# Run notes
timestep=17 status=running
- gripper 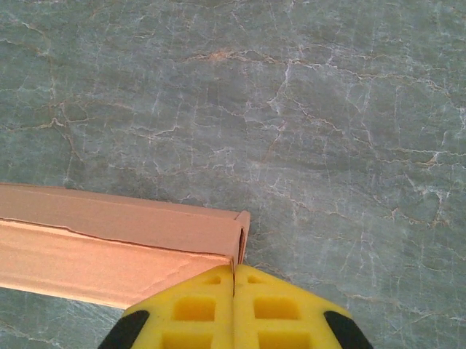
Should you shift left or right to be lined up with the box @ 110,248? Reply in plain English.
The box @ 110,248 lies to the gripper's left.
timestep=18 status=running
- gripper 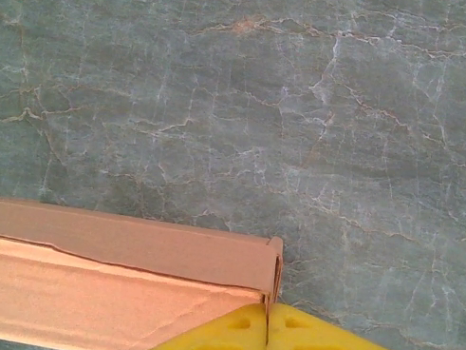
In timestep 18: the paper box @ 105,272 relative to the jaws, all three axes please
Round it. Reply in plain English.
Relative to the jaws and in their own frame, the paper box @ 105,272 is 0.05 m left, 0.00 m up and 0.02 m forward.
